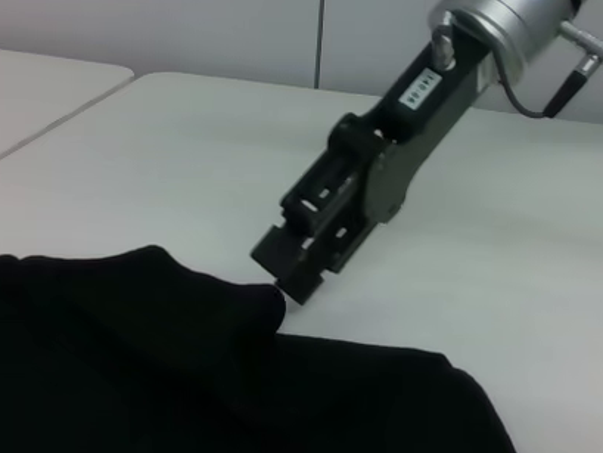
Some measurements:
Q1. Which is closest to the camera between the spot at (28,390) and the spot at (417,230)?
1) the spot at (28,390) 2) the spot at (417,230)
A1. 1

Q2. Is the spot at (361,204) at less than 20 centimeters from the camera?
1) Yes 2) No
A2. 2

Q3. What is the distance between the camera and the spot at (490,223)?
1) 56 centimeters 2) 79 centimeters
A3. 1

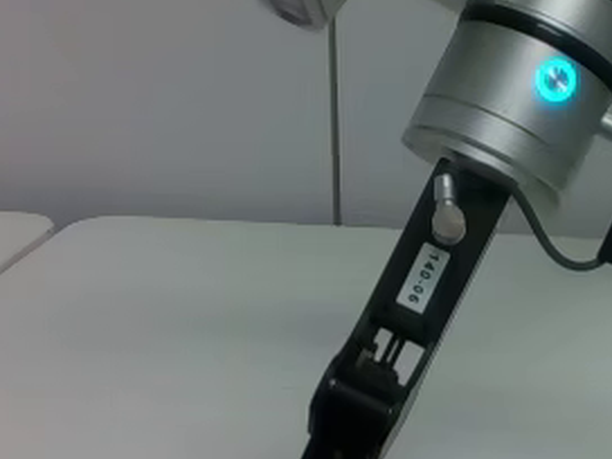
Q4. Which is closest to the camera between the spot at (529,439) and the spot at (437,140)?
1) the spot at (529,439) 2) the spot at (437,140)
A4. 2

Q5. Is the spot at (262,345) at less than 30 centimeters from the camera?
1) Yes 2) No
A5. 2

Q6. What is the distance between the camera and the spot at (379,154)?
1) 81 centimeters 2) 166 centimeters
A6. 1

